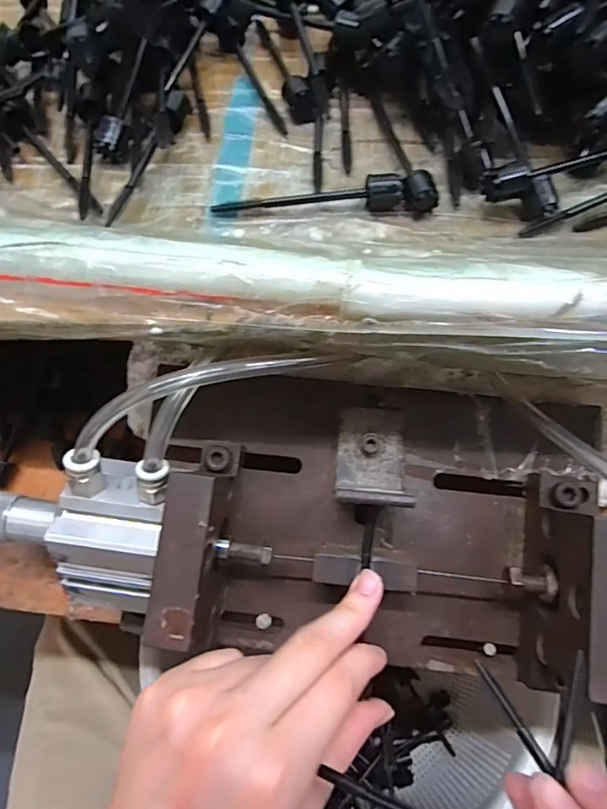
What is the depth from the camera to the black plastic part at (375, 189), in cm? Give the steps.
Opposite edges: (211, 207), (437, 206)
Physical size across the line of sight ≈ 10.4 cm
Size in pixels = √((437 - 211)² + (207 - 206)²) = 226 px
Focal length ≈ 510 px
Depth = focal length · physical size / size in pixels = 510 · 10.4 / 226 = 23.5 cm
